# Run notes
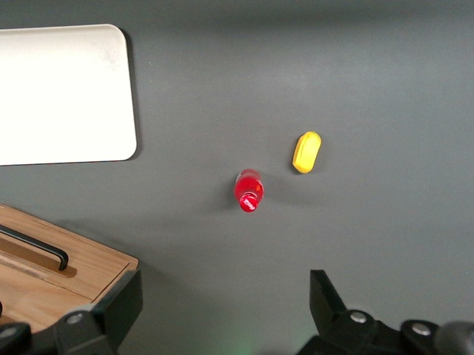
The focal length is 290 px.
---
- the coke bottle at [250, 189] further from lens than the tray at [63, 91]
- No.
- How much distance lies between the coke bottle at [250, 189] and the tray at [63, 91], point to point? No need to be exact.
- 445 mm.
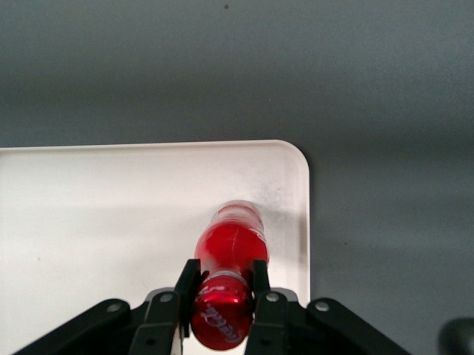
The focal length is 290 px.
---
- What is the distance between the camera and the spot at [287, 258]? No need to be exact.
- 307 mm.
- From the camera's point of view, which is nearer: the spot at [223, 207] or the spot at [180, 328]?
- The spot at [180, 328].
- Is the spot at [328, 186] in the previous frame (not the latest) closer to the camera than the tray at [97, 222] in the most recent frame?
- No.
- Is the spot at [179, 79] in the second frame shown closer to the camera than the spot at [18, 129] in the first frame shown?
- Yes.
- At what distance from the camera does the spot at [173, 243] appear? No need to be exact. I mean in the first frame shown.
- 652 mm.
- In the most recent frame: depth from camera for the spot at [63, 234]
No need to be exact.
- 325 mm.
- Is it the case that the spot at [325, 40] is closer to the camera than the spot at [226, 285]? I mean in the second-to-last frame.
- Yes.
